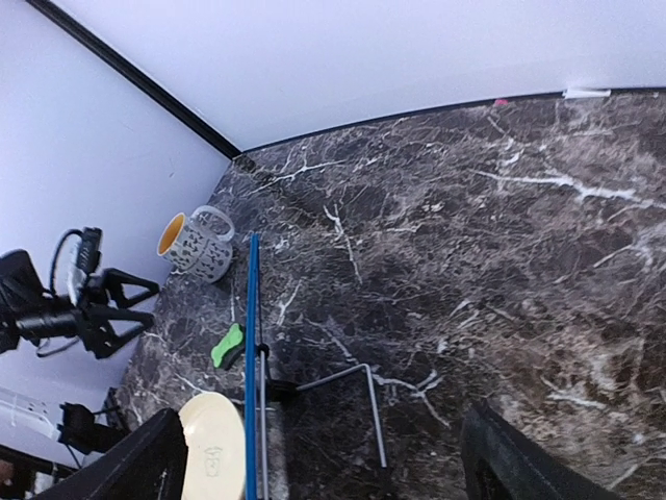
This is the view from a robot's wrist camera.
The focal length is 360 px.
The forward distance from the fingertips along the tool axis to the green eraser located at (230, 346) is 319 mm.
Relative to my fingers, the green eraser located at (230, 346) is on my left.
